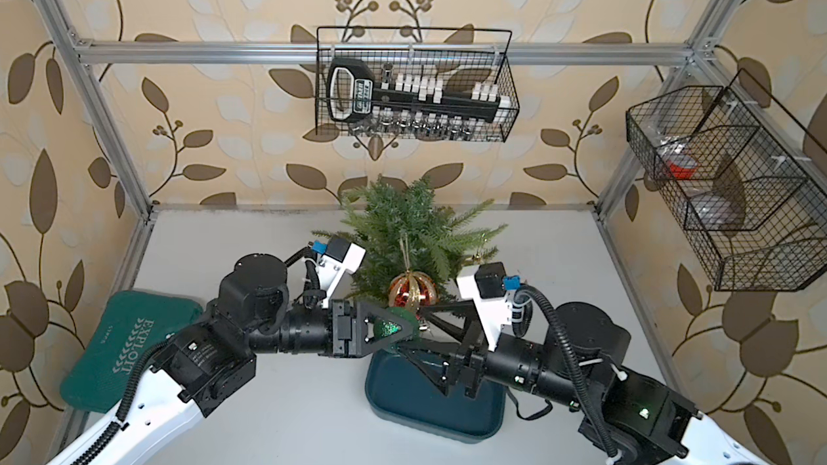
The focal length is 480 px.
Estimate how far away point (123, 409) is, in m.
0.459
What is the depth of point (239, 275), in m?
0.493
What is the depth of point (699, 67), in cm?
92.3
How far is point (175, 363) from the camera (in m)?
0.490
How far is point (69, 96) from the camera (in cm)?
96.8
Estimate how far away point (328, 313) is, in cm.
56.7
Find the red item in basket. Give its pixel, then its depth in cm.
(678, 173), 83.7 cm
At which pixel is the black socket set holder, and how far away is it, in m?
(416, 103), 0.851 m
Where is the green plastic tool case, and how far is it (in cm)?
(130, 324), 96.4 cm
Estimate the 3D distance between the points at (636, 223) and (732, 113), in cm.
39.1
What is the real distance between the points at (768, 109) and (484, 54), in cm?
47.0
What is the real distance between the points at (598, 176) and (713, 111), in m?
0.334
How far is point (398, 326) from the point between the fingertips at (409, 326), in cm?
3.8
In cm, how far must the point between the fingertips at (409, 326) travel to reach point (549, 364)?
17.1
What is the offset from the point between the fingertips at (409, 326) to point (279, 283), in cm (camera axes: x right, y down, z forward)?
-14.9, -6.1, -11.3
